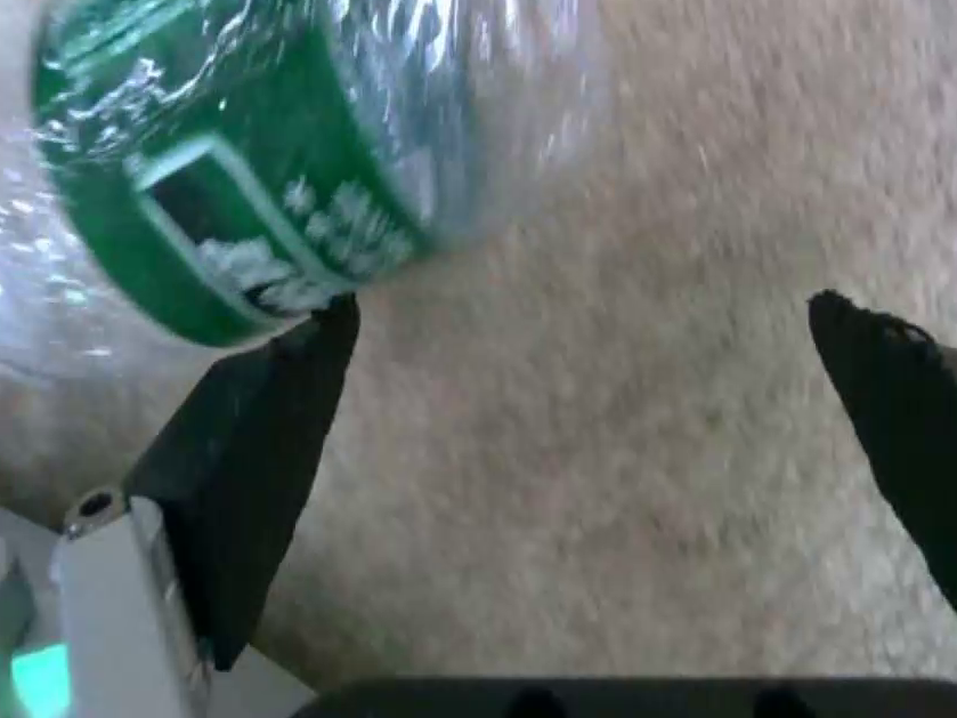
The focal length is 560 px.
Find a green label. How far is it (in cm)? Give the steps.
Pixel: (212, 166)
Endpoints: (56, 183), (338, 77)
Size in pixels = √((338 − 56)² + (183 − 77)²) = 301 px
Actual size ≈ 4.8 cm
Depth = focal length × actual size / size in pixels = 560 × 4.8 / 301 = 8.9 cm
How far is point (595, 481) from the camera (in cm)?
15.0
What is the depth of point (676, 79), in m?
0.133
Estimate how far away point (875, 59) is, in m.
0.129
